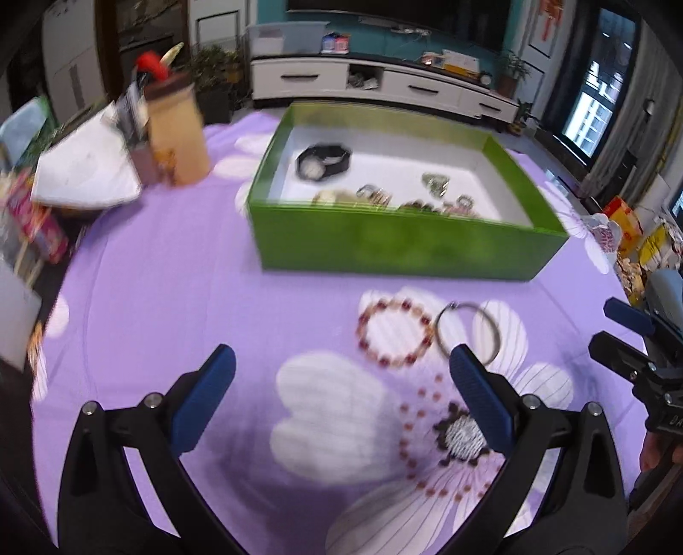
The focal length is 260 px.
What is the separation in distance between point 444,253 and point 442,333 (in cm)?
6.4

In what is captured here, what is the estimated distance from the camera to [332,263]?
0.206m

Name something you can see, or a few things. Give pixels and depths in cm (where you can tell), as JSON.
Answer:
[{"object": "green box", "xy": [406, 243], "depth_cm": 18.6}, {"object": "black watch", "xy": [322, 162], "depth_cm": 26.9}, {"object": "red cap", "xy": [151, 65]}, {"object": "flowered purple cloth", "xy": [170, 299], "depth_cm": 18.9}, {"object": "red bead bracelet", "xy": [394, 333]}, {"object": "silver bangle", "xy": [467, 331]}]

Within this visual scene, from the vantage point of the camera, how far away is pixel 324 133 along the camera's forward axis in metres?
0.310

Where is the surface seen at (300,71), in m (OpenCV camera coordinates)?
(-0.256, -1.247, 1.279)

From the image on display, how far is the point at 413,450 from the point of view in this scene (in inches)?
5.55

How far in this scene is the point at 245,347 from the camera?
0.576 ft

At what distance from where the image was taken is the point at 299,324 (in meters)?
0.190

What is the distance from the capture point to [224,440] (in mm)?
133

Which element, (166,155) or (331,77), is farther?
(331,77)

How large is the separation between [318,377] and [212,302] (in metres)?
0.104

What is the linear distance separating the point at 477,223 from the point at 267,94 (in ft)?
5.741

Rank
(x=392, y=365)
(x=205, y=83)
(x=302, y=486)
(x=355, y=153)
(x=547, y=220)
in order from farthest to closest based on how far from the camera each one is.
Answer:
1. (x=205, y=83)
2. (x=355, y=153)
3. (x=547, y=220)
4. (x=392, y=365)
5. (x=302, y=486)

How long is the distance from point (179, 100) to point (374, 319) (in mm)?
301

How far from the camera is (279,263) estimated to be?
206mm

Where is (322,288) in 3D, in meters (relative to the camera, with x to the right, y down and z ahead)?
(-0.015, 0.014, 0.211)

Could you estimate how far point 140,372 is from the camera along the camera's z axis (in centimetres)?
14.8

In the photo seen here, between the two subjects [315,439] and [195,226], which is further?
[195,226]
